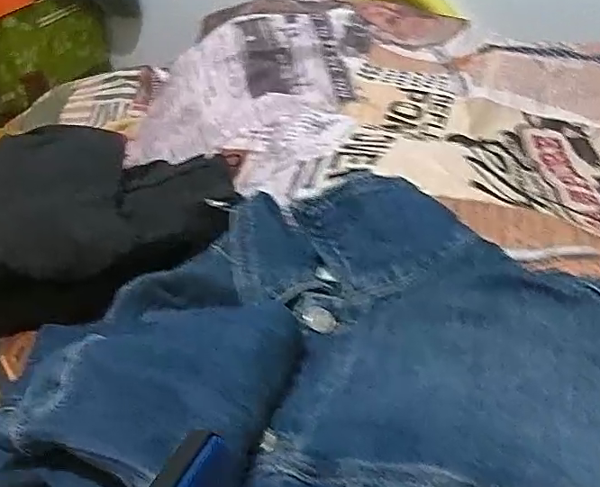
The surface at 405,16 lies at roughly 79.8 centimeters from the camera.
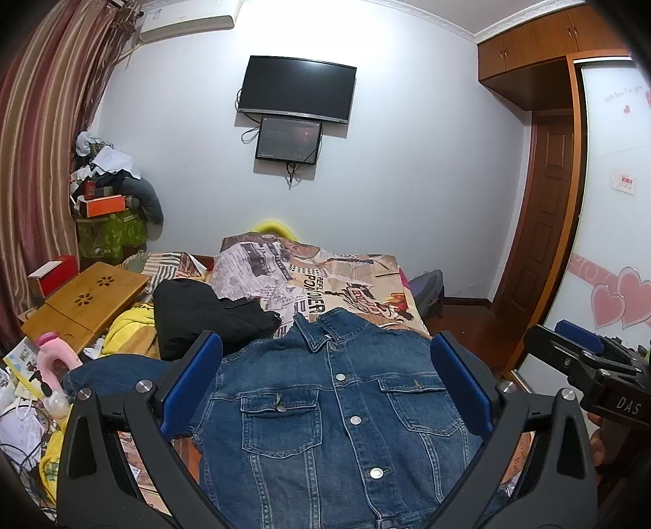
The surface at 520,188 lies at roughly 175.5 centimeters from the camera.
